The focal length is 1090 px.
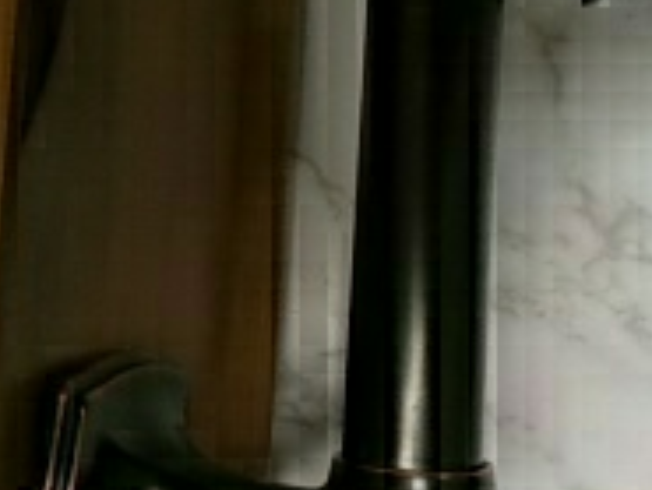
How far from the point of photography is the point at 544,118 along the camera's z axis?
24.1 centimetres

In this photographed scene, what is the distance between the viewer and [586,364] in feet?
0.78

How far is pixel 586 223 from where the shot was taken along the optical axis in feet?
0.78

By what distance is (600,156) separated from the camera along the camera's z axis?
238 mm

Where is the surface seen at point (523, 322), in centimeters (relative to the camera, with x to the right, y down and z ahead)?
(4.4, 1.7, 24.2)

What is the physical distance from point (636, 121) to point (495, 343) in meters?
0.06

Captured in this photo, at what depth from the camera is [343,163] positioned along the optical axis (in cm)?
25.0

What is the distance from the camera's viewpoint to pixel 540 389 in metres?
0.24

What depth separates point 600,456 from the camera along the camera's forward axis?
238 mm

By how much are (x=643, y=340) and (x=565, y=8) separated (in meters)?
0.07

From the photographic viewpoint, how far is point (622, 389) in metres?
0.24

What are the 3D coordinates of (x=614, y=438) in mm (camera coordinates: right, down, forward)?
(62, 42, 237)

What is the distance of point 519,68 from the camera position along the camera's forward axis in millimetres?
242

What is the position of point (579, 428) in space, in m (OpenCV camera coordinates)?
(0.055, 0.040, 0.239)
